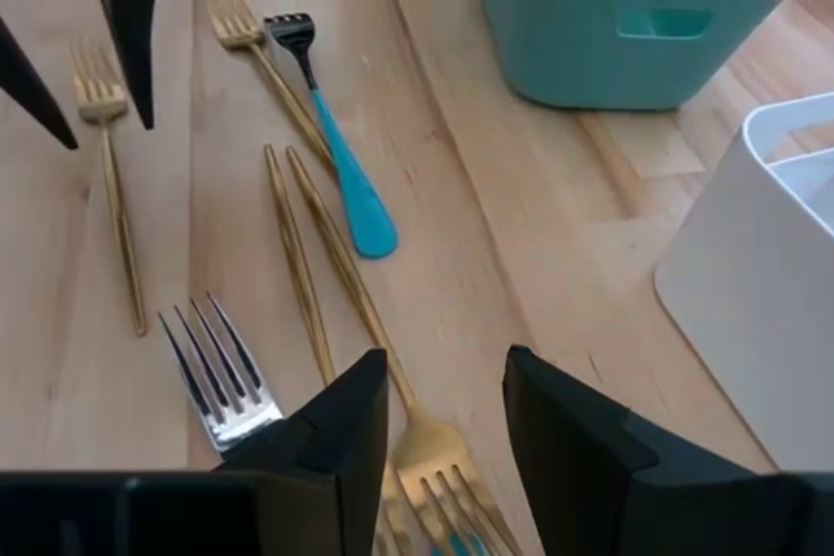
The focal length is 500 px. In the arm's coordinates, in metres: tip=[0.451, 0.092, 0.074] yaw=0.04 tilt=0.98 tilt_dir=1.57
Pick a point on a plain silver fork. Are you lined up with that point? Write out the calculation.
Plain silver fork: at (223, 371)
Spot straight below the gripper: (422, 469)
Offset right in the image ≈ -0.077 m
Offset up in the image ≈ 0.035 m
Image right, in the arm's axes = (cos(yaw), sin(yaw)) = (cos(0.04), sin(0.04)) = (0.999, 0.040)
Image up, in the arm's axes = (-sin(yaw), cos(yaw)) = (-0.040, 0.999)
Move = offset right * image right + offset up * image up = -0.077 * (0.999, 0.040) + 0.035 * (-0.040, 0.999) = (-0.078, 0.032) m
Goal = tip + move = (0.451, 0.092) + (-0.078, 0.032) = (0.373, 0.124) m
Length of the move = sqrt((-0.078)^2 + 0.032^2) = 0.084 m
Lined up (within 0.02 m)? 0.084 >= 0.02, so no
